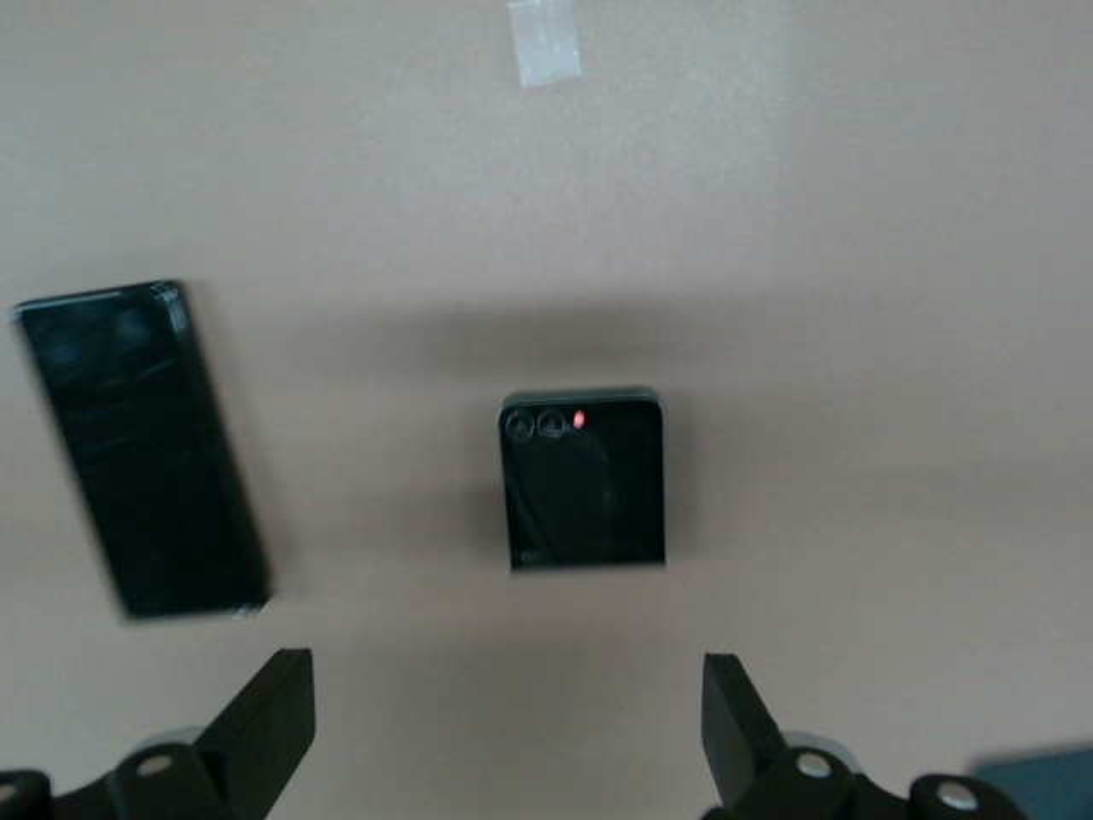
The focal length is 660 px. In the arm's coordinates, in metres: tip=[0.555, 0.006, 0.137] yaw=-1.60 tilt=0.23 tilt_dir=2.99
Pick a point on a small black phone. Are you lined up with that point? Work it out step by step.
Small black phone: pixel (586, 489)
Where the gripper would land: (535, 468)
Gap right in the picture ≈ 0.022 m
Gap up in the picture ≈ -0.010 m
Picture right, in the arm's axes = (cos(yaw), sin(yaw)) = (cos(-1.60), sin(-1.60)) = (-0.029, -1.000)
Picture up, in the arm's axes = (-sin(yaw), cos(yaw)) = (1.000, -0.029)
Move = gap right × picture right + gap up × picture up = 0.022 × (-0.029, -1.000) + (-0.010) × (1.000, -0.029) = (-0.011, -0.022) m
Target = tip + move = (0.555, 0.006) + (-0.011, -0.022) = (0.544, -0.016) m
Distance to move = √((-0.011)² + (-0.022)²) = 0.025 m
Lined up (within 0.02 m)? 0.025 ≥ 0.02, so no
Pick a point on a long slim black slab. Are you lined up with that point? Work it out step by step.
Long slim black slab: pixel (140, 451)
Where the gripper would land: (535, 468)
Gap right in the picture ≈ -0.180 m
Gap up in the picture ≈ 0.005 m
Picture right, in the arm's axes = (cos(yaw), sin(yaw)) = (cos(-1.60), sin(-1.60)) = (-0.029, -1.000)
Picture up, in the arm's axes = (-sin(yaw), cos(yaw)) = (1.000, -0.029)
Move = gap right × picture right + gap up × picture up = -0.180 × (-0.029, -1.000) + 0.005 × (1.000, -0.029) = (0.010, 0.180) m
Target = tip + move = (0.555, 0.006) + (0.010, 0.180) = (0.565, 0.186) m
Distance to move = √(0.010² + 0.180²) = 0.180 m
Lined up (within 0.02 m)? 0.180 ≥ 0.02, so no
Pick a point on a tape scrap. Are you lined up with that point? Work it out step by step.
Tape scrap: pixel (547, 40)
Where the gripper would land: (535, 468)
Gap right in the picture ≈ 0.007 m
Gap up in the picture ≈ 0.168 m
Picture right, in the arm's axes = (cos(yaw), sin(yaw)) = (cos(-1.60), sin(-1.60)) = (-0.029, -1.000)
Picture up, in the arm's axes = (-sin(yaw), cos(yaw)) = (1.000, -0.029)
Move = gap right × picture right + gap up × picture up = 0.007 × (-0.029, -1.000) + 0.168 × (1.000, -0.029) = (0.168, -0.012) m
Target = tip + move = (0.555, 0.006) + (0.168, -0.012) = (0.723, -0.006) m
Distance to move = √(0.168² + (-0.012)²) = 0.168 m
Lined up (within 0.02 m)? 0.168 ≥ 0.02, so no
